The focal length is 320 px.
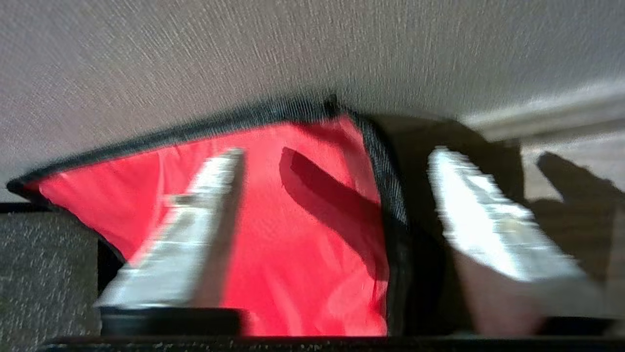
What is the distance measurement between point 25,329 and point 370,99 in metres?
0.643

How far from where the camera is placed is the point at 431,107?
205 millimetres

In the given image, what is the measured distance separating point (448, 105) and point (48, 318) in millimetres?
671

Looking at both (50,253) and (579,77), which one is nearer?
(579,77)

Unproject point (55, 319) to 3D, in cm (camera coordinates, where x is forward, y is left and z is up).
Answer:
(52.4, 43.0, -23.8)

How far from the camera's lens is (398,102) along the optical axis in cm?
19.8

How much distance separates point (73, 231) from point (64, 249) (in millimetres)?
32

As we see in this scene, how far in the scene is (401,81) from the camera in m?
0.171

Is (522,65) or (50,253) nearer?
(522,65)

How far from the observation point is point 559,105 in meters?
0.199

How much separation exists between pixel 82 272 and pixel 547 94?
700mm

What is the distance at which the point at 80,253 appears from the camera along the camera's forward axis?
0.562 metres

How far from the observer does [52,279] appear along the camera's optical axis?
1.733ft

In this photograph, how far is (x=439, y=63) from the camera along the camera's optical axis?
15.5 cm

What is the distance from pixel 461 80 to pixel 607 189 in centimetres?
13.7

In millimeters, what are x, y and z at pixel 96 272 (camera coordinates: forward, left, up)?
(577, 399, -175)

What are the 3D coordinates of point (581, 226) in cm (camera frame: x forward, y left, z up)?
(21.8, -18.6, -3.5)

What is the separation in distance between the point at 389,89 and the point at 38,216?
2.036 feet

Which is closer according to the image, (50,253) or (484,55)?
(484,55)

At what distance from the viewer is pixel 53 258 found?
1.749ft

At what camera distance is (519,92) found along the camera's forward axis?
188mm
